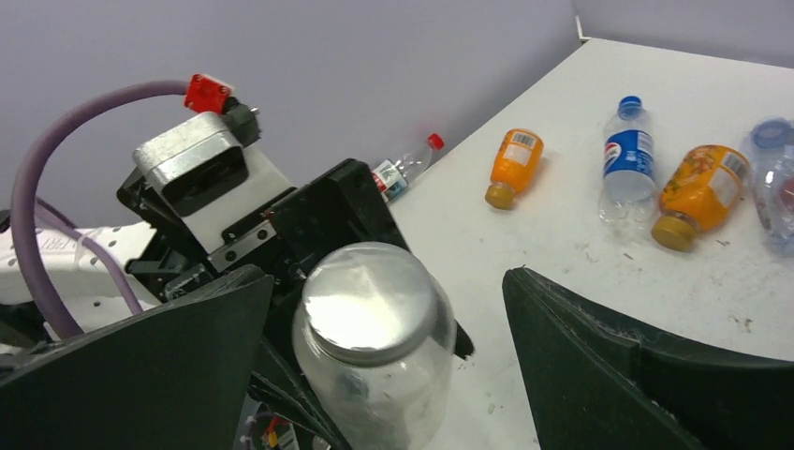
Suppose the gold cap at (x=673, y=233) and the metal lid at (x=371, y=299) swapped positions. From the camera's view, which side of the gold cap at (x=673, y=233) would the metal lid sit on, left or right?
right
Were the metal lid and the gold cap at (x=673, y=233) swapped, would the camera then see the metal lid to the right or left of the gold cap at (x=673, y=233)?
right
